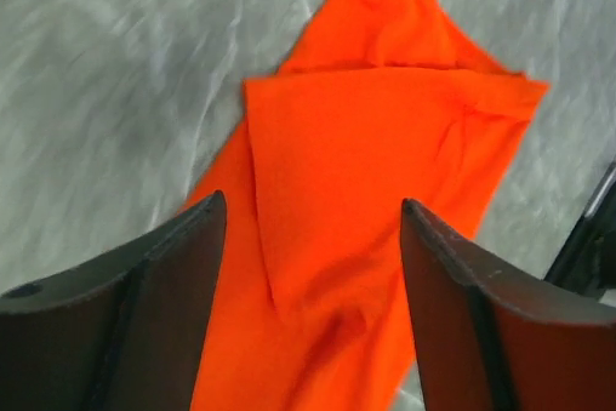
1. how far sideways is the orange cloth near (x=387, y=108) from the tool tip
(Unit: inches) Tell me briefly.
Estimate: 1.7 in to the right.
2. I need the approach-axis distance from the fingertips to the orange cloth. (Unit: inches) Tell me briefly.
Close to 5.9 in.
